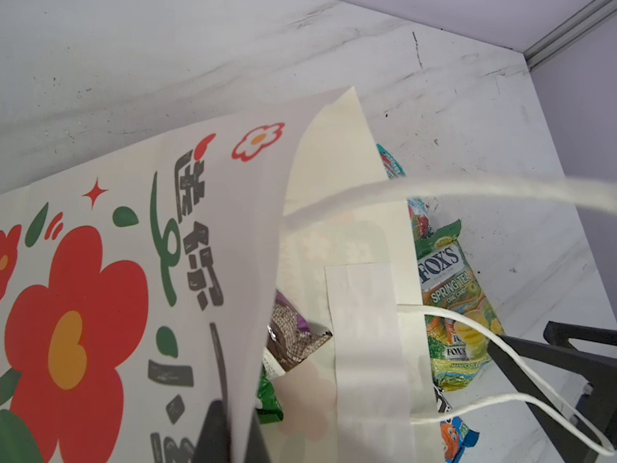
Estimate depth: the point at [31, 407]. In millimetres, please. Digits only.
129
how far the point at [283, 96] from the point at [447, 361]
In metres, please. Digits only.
0.354
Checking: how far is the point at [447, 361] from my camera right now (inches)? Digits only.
17.5
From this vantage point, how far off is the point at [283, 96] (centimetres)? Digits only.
47.1
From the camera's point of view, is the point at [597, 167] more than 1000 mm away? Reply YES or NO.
NO
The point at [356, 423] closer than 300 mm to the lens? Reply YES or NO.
YES
